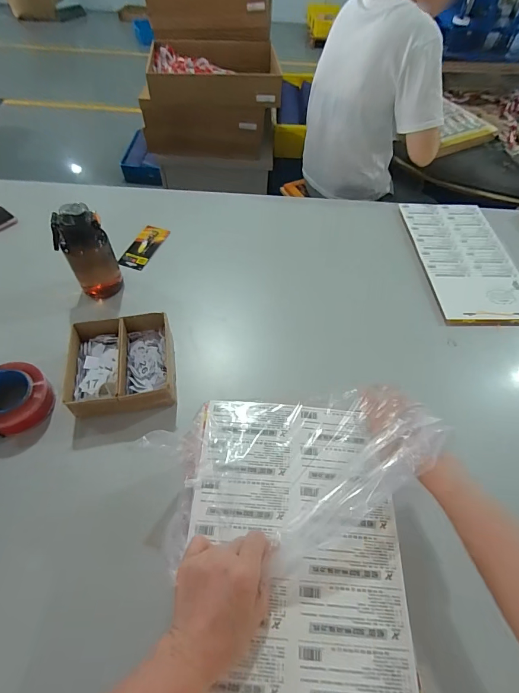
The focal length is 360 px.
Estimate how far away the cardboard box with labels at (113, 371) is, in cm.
68.6
